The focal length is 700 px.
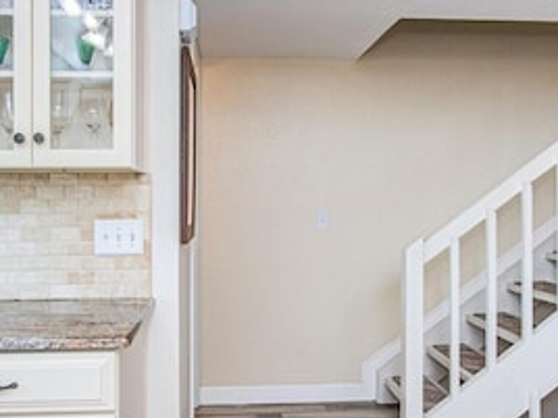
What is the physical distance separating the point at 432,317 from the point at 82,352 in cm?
287

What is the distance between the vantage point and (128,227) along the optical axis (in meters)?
2.36

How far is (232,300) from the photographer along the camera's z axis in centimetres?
416

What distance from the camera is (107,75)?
212cm

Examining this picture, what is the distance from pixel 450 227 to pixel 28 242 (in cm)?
191

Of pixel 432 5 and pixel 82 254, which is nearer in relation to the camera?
pixel 82 254

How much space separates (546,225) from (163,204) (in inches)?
108

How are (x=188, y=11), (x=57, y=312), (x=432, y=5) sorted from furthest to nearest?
(x=432, y=5), (x=188, y=11), (x=57, y=312)

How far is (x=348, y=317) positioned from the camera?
420 cm

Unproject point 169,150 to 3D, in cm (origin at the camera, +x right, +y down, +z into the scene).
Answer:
(-38, -20, 242)

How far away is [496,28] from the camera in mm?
4252

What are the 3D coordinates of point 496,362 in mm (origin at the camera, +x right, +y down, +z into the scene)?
(1037, 737, 3302)

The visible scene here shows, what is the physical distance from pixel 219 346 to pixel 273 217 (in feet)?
2.75

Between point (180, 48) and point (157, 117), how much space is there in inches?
10.0

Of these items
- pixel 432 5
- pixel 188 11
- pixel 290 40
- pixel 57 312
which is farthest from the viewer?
pixel 290 40

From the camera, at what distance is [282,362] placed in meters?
4.17

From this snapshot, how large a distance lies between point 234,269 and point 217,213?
35 centimetres

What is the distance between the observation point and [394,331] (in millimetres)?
4232

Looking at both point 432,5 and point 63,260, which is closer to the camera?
point 63,260

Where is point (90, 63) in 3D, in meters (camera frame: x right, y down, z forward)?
(-0.57, -0.44, 2.14)

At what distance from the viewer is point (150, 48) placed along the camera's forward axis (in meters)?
2.43

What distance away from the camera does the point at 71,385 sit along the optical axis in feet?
5.63

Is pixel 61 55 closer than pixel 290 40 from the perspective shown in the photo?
Yes
